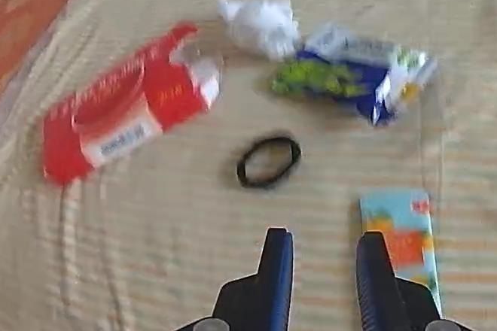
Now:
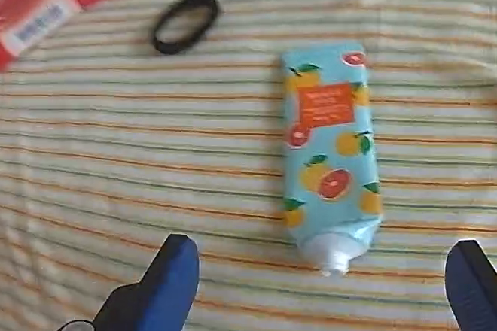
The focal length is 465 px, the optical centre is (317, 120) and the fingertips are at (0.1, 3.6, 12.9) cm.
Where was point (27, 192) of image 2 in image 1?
[122, 303]
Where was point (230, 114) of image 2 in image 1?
[313, 250]
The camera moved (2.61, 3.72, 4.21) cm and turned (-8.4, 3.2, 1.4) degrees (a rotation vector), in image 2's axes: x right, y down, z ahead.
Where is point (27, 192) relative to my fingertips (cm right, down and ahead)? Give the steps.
Match in image 1: (122, 303)
Lens distortion: too large to triangulate
Estimated depth ≈ 21.1 cm
Right of the camera ≈ -15.5 cm
Down from the camera ≈ 3.9 cm
Offset = (right, down, depth) - fingertips = (-15.5, 3.9, 21.1) - (0.1, 3.6, 12.9) = (-15.6, 0.3, 8.2) cm
Is that point where the fingertips would close? no
